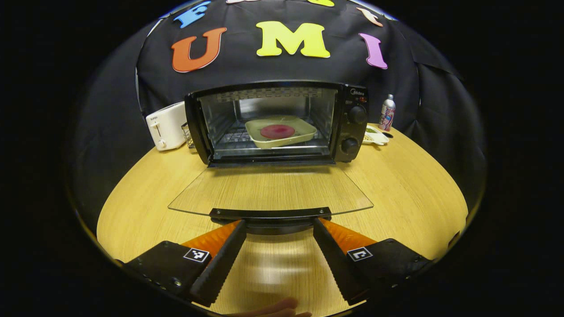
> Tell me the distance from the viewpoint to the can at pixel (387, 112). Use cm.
Approximately 42.8 cm
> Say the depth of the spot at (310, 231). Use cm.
Approximately 17.3 cm
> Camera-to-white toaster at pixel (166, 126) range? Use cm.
Approximately 33.2 cm
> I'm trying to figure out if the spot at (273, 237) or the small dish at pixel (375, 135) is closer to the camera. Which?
The spot at (273, 237)
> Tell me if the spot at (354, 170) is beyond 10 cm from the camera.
Yes
